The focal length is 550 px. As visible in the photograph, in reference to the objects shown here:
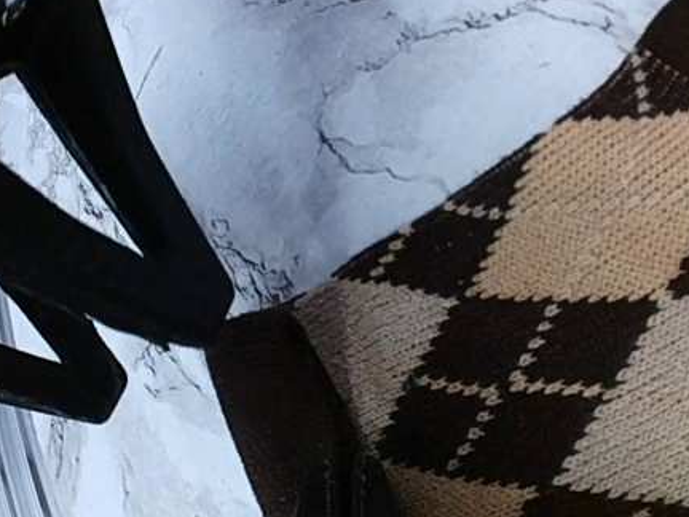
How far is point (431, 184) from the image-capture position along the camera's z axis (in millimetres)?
114

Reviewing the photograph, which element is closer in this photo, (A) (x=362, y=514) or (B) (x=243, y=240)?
(A) (x=362, y=514)

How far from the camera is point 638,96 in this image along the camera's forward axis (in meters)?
0.086

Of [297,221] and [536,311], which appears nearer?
[536,311]

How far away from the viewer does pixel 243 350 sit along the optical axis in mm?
120

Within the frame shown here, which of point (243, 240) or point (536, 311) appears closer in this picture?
point (536, 311)

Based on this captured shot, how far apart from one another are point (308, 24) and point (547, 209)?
0.094 meters

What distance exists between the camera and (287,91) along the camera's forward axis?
0.146 m

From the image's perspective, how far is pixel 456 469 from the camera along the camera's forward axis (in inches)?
3.58

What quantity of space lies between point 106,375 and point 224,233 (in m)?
0.050

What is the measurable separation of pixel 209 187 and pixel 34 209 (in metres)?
0.091

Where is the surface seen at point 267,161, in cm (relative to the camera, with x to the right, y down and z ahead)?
(-2.0, -2.5, 14.3)

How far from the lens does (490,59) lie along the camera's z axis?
112 millimetres

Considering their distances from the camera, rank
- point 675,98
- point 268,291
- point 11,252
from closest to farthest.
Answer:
point 11,252, point 675,98, point 268,291

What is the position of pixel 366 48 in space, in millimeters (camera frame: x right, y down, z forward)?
(6, -54, 134)

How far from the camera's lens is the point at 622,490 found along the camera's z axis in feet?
0.244

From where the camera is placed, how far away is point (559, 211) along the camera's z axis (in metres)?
0.091

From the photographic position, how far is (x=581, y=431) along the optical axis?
8.1 centimetres

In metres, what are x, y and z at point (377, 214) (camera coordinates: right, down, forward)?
(0.007, -0.010, 0.119)

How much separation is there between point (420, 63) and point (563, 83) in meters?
0.036

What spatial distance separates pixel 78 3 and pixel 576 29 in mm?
98

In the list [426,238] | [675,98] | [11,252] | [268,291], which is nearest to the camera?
[11,252]

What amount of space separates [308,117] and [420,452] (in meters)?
0.087
